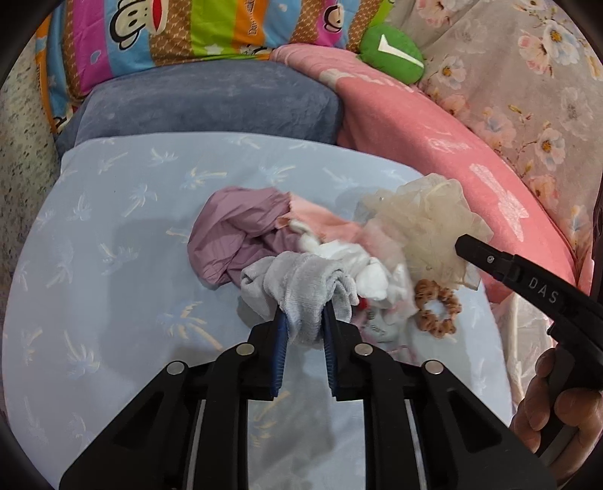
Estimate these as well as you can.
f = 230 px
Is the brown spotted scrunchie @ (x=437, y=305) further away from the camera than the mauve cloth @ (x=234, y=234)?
Yes

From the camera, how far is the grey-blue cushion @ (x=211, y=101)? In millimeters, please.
393 millimetres

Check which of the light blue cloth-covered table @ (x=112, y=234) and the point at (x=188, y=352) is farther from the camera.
The light blue cloth-covered table @ (x=112, y=234)

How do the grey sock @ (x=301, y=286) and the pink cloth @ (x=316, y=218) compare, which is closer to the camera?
The grey sock

